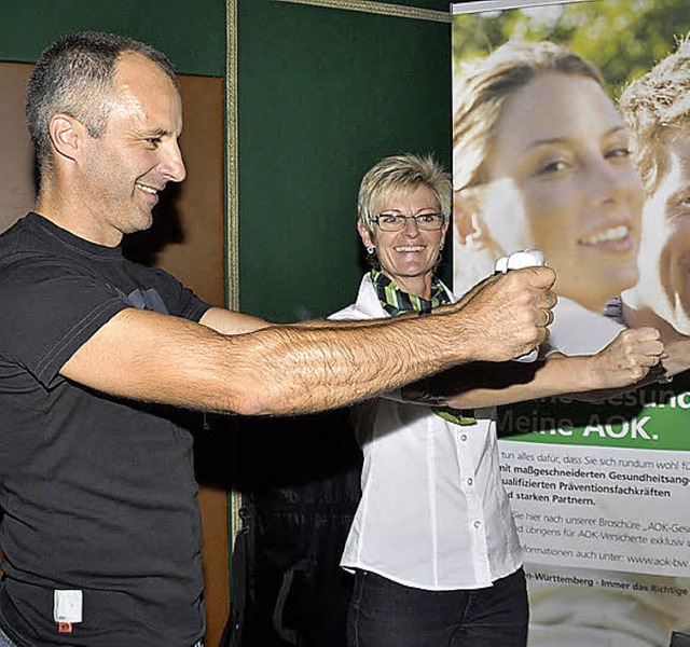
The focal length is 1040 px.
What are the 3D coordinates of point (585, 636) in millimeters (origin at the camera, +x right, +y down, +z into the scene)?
(766, 995, 3318)

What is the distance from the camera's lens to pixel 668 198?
3139mm

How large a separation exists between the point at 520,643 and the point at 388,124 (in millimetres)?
2000

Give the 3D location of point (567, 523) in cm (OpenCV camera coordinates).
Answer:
(71, 63, 331)

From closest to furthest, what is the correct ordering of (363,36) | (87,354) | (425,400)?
(87,354), (425,400), (363,36)

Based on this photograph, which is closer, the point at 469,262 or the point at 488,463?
the point at 488,463

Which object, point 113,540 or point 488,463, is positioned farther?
point 488,463

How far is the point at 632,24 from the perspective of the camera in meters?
3.16

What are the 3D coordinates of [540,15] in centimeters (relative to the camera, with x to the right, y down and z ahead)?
(61, -97, 328)

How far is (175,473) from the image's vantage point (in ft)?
5.79

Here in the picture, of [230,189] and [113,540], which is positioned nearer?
[113,540]

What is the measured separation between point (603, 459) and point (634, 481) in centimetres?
11

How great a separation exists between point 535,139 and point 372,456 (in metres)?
1.32

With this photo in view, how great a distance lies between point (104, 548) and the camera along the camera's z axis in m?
1.67

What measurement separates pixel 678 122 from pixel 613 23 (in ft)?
1.21

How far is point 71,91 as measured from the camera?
1.71 m

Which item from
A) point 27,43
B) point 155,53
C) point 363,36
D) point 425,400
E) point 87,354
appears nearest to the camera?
point 87,354

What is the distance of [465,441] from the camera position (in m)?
2.46

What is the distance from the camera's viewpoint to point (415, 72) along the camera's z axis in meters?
3.84

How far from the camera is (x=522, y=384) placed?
2.37m

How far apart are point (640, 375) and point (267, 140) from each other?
5.58 ft

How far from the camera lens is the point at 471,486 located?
2443mm

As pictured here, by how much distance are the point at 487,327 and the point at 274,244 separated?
6.79ft
